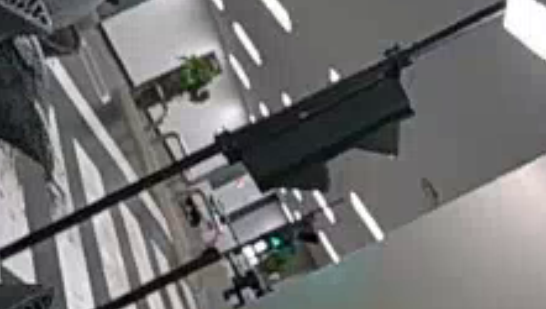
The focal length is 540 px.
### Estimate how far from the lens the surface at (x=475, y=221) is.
2.52 m

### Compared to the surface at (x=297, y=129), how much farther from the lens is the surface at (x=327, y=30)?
3.35 m

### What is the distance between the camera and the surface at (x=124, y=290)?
4.11 m

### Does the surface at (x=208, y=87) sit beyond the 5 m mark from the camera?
yes

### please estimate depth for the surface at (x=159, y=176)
2.09 m

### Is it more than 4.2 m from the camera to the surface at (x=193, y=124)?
yes

